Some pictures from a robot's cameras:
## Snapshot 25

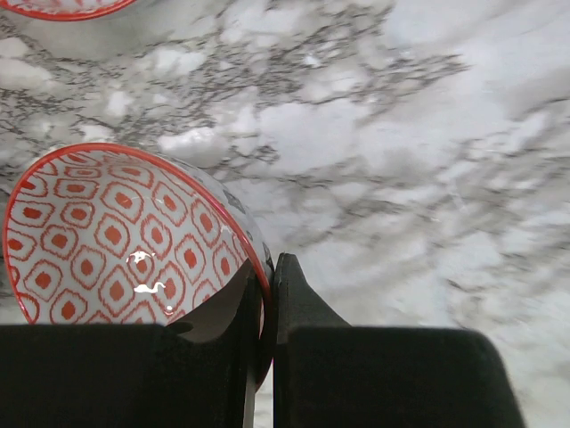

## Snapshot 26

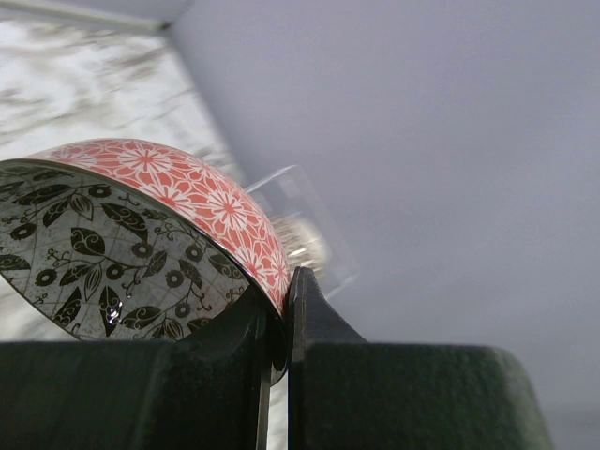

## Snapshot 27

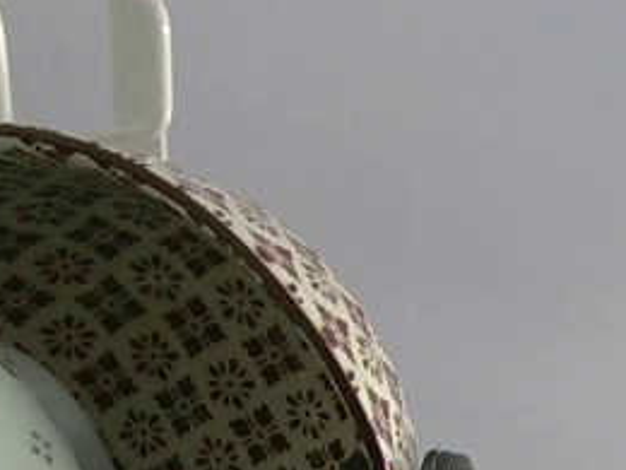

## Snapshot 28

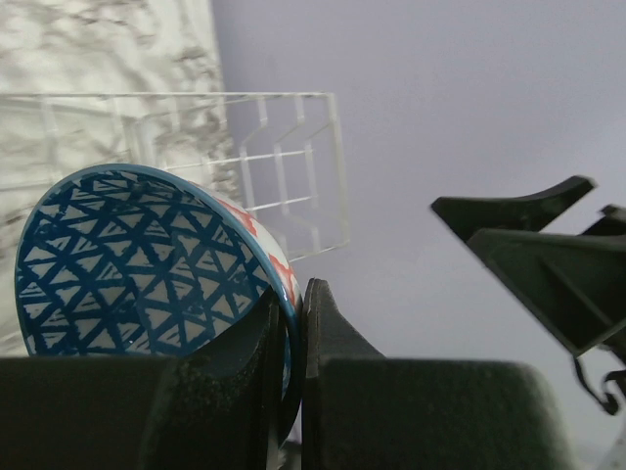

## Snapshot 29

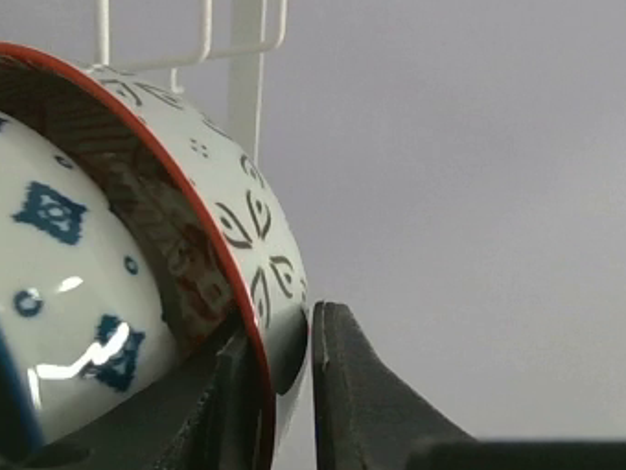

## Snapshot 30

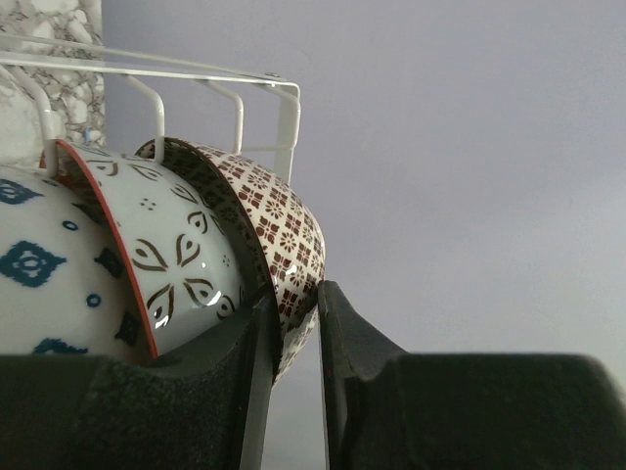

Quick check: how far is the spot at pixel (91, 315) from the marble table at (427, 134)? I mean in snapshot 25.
Somewhere around 21.1 cm.
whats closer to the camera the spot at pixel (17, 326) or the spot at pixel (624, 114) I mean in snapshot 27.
Should be the spot at pixel (17, 326).
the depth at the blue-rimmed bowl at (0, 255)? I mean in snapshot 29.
It's about 9.7 cm away.
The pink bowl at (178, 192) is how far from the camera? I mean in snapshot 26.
Depth: 10.1 cm.
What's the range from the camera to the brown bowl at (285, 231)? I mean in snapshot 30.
13.4 cm from the camera.
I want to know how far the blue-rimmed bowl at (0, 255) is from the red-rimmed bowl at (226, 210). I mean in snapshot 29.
Estimated: 4.1 cm.
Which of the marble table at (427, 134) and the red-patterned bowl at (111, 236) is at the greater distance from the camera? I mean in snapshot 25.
That's the marble table.
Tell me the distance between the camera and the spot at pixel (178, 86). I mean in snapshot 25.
Estimated at 19.7 cm.
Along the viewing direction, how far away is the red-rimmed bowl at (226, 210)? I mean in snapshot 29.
12.7 cm, roughly.
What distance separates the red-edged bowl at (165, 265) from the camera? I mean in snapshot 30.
It's roughly 10.0 cm from the lens.
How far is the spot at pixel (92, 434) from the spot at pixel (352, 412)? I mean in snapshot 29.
Straight line: 3.0 cm.
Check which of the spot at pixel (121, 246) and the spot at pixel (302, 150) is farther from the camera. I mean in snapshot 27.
My answer is the spot at pixel (302, 150).
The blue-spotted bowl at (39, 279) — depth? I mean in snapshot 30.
Looks like 8.4 cm.
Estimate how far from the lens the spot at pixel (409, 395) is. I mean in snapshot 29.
Somewhere near 9.5 cm.
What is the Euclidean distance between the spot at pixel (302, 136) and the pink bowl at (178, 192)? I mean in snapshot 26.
roughly 57.9 cm
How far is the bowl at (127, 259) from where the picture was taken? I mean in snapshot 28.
Around 17.2 cm.
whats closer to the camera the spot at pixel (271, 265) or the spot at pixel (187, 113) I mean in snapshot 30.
That would be the spot at pixel (271, 265).
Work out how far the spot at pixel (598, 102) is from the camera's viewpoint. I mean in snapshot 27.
About 45.7 cm from the camera.
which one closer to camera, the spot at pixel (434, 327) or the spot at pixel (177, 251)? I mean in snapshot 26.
Looks like the spot at pixel (177, 251).
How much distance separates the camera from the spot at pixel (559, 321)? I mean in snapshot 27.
Roughly 47.7 cm.
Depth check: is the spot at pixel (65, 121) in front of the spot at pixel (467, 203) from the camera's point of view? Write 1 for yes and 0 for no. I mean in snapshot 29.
1
